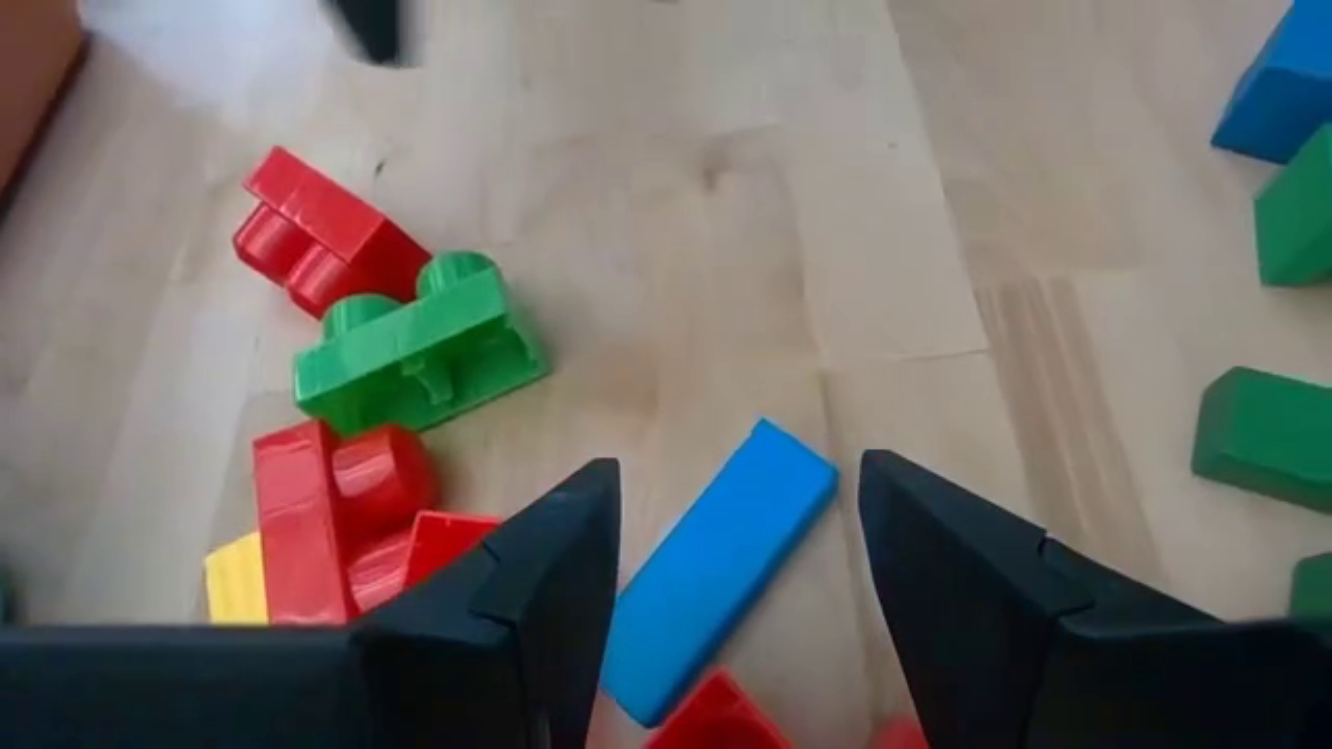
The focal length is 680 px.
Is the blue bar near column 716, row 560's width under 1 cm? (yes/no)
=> no
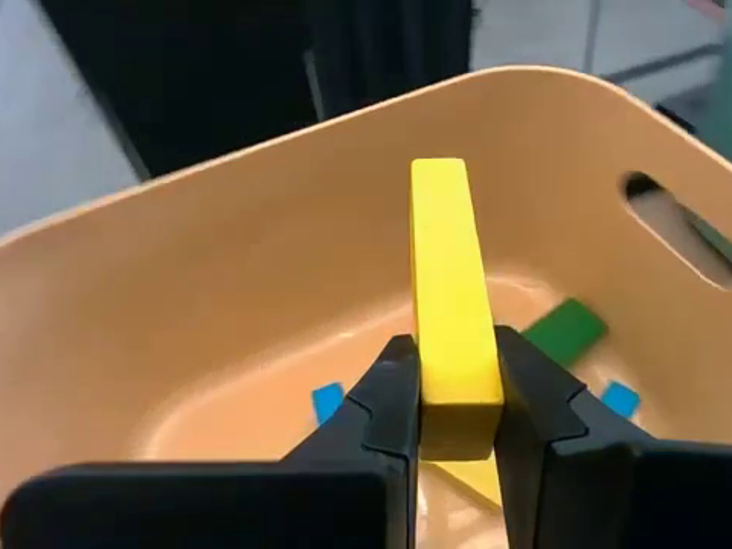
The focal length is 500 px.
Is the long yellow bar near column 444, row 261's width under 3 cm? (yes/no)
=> yes
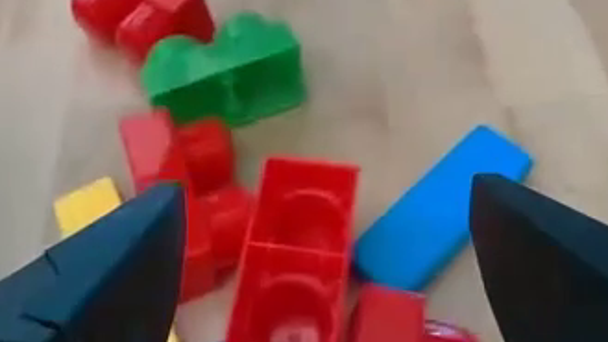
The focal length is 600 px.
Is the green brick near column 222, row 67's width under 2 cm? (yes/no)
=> no
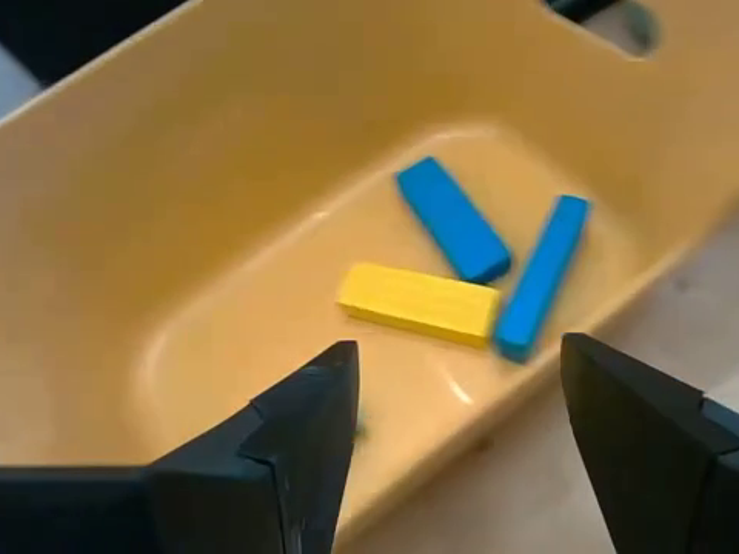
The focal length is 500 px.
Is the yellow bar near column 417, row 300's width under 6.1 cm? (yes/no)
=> yes
